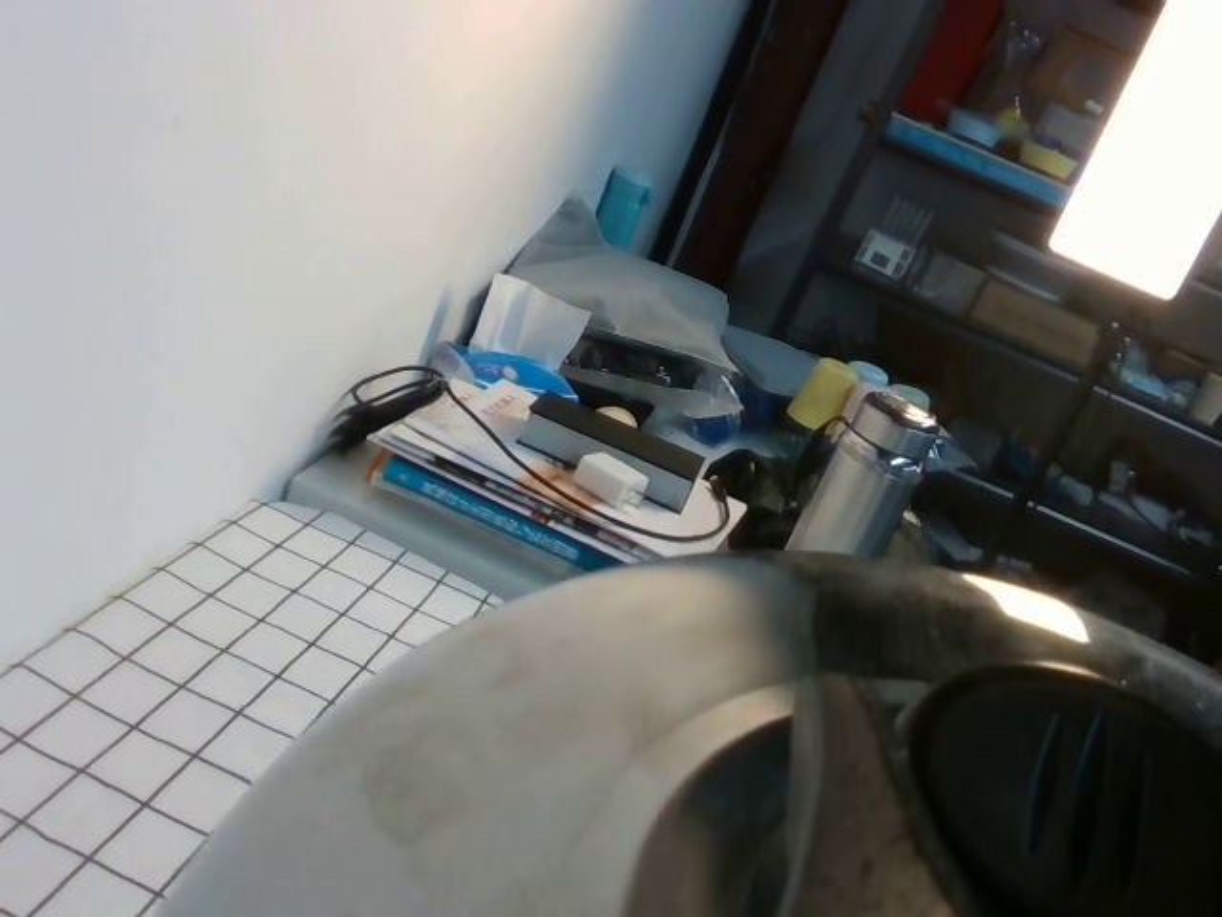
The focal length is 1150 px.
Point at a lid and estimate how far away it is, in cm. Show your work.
Location: (888, 421)
Edge pixels: (861, 406), (933, 447)
Size in the image = √((933 − 861)² + (447 − 406)²) = 83 px
Real size ≈ 4.2 cm
Depth = focal length × real size / size in the image = 1150 × 4.2 / 83 = 58.2 cm
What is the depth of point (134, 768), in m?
0.558
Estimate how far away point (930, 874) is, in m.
0.074
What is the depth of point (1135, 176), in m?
0.844
